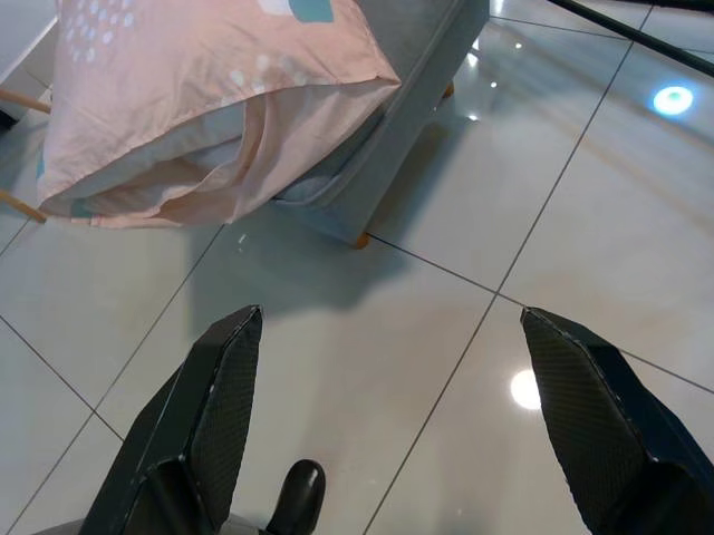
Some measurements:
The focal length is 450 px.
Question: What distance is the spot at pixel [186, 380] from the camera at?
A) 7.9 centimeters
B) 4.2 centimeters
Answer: A

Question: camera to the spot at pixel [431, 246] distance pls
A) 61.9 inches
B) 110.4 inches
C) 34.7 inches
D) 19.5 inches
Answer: C

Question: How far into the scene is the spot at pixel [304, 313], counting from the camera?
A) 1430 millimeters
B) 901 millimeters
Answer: B

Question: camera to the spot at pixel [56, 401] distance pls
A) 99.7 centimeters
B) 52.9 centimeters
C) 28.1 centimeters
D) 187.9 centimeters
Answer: A

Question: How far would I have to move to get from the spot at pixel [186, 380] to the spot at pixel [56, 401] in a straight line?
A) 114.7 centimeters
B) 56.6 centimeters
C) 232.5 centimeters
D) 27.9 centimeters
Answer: A

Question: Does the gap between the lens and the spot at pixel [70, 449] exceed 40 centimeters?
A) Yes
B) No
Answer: A

